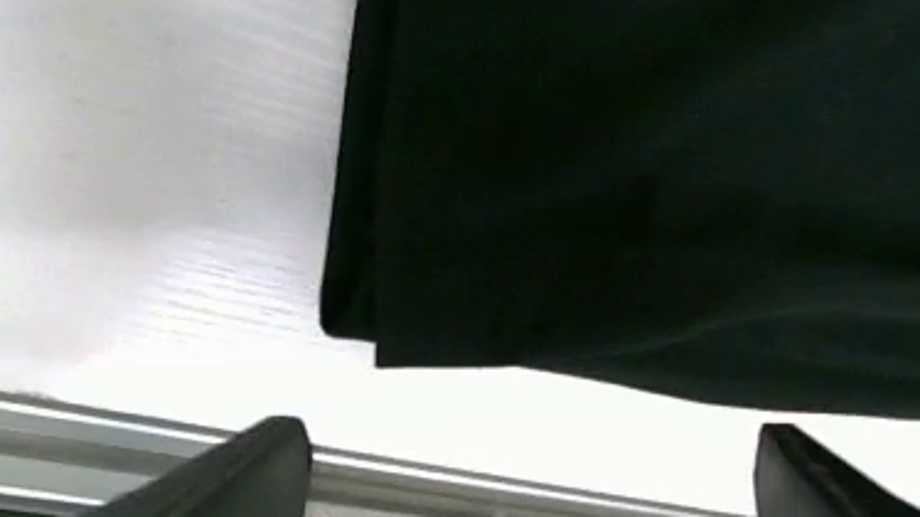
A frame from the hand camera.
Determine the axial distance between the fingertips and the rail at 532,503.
The along-axis distance from the fingertips to the rail at 532,503 works out to 0.054 m.

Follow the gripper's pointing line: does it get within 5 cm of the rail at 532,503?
no

